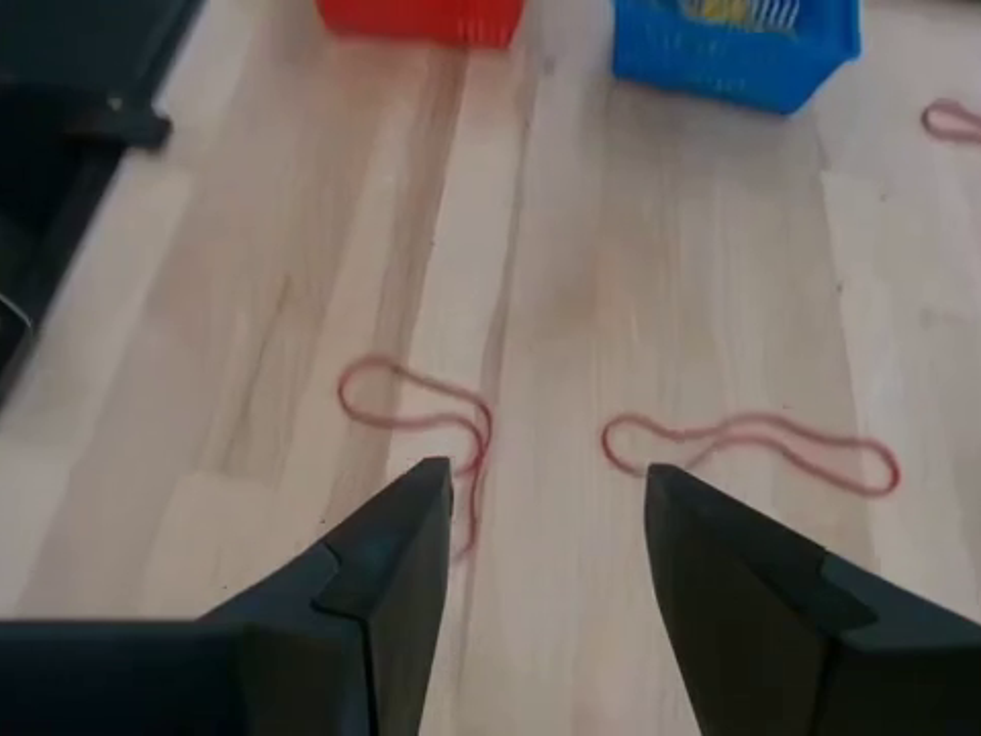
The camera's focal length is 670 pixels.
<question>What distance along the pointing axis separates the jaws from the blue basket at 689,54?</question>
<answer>35.9 centimeters.</answer>
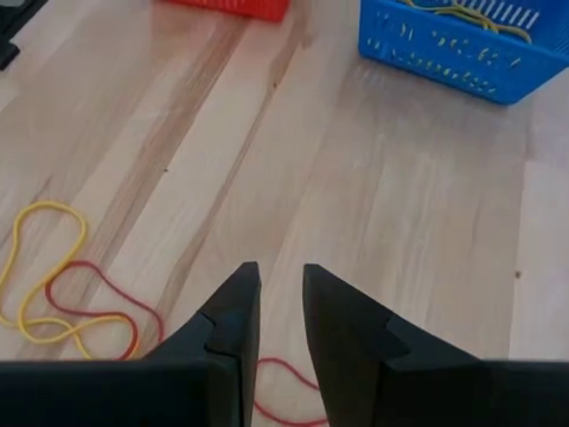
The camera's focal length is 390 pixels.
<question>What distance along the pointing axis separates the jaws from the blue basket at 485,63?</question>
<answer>19.1 centimeters.</answer>
